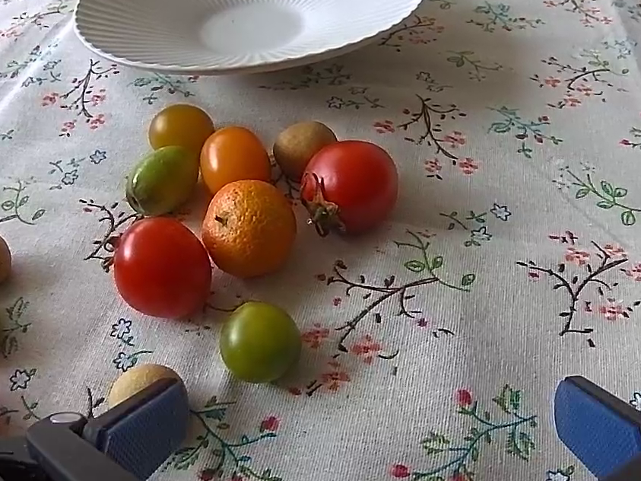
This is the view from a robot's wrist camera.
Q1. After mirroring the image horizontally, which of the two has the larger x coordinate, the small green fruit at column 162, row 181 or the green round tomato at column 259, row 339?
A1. The small green fruit

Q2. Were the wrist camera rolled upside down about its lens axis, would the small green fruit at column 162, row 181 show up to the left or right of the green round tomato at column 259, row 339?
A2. Right

